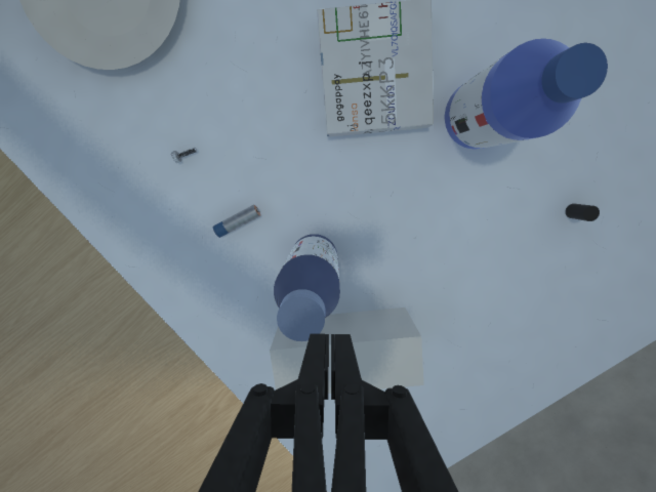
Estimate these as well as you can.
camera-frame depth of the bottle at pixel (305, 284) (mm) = 223
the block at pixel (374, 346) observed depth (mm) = 308
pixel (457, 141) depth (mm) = 331
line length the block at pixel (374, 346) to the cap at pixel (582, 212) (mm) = 244
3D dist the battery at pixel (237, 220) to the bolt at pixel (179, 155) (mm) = 87
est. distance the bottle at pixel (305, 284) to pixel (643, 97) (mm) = 383
